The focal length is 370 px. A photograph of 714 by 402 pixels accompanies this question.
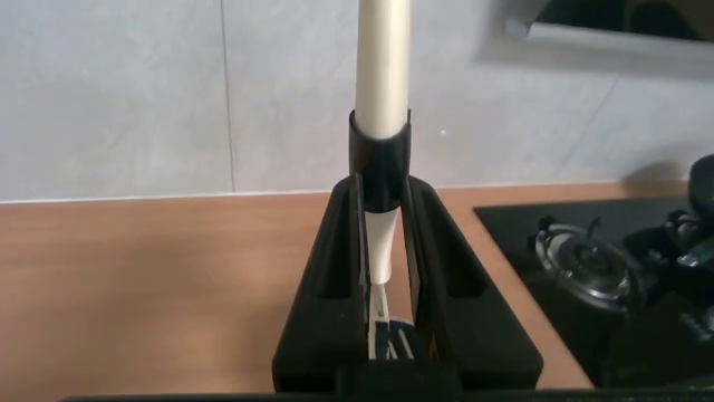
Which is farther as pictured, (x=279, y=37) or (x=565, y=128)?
(x=565, y=128)

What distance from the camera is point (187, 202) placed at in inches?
26.79

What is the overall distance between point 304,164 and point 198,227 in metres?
0.237

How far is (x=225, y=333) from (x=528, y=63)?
26.52 inches

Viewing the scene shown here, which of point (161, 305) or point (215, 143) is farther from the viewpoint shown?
point (215, 143)

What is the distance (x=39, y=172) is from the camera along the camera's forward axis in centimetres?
61.3

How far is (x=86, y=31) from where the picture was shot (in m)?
0.487

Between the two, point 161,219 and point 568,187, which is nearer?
point 161,219

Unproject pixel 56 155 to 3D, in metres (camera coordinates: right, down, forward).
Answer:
(-0.507, -0.084, 0.600)

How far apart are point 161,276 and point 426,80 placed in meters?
0.541

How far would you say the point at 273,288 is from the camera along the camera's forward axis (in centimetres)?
58.1

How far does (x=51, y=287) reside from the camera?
19.56 inches

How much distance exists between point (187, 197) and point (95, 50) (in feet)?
0.924

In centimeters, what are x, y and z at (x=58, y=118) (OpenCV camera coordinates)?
(-46.9, -13.6, 55.9)

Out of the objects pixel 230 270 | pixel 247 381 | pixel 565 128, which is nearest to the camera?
pixel 247 381

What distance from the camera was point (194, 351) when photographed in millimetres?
478

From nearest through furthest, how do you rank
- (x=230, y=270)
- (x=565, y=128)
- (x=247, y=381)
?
(x=247, y=381) → (x=230, y=270) → (x=565, y=128)

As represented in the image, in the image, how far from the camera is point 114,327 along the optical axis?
1.564 feet

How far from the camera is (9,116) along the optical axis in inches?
21.25

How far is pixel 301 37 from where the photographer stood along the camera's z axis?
22.31 inches

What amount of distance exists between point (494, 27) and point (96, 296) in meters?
0.736

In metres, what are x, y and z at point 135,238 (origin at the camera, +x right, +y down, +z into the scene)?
(-0.367, 0.054, 0.593)

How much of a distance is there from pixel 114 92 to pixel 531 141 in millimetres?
778
